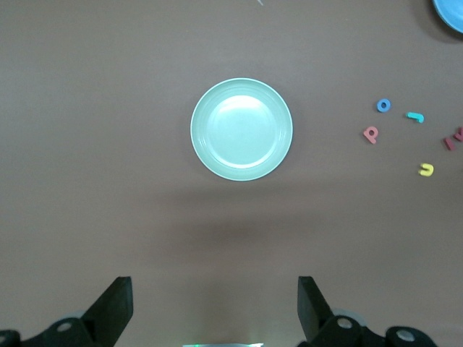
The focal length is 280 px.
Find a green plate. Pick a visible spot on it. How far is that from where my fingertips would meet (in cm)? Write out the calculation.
Where the fingertips would meet: at (216, 282), depth: about 16.4 cm
Green plate: at (241, 123), depth: about 55.7 cm
Ahead = object depth - fingertip depth = 55.7 - 16.4 = 39.3 cm
Right of the fingertips: about 2.7 cm
Down from the fingertips: about -16.8 cm
Total distance = sqrt(ahead^2 + right^2 + down^2) = sqrt(39.3^2 + 2.7^2 + (-16.8)^2) = 42.8 cm
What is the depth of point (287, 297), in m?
0.631
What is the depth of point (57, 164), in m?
0.587
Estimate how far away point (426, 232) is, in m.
0.595
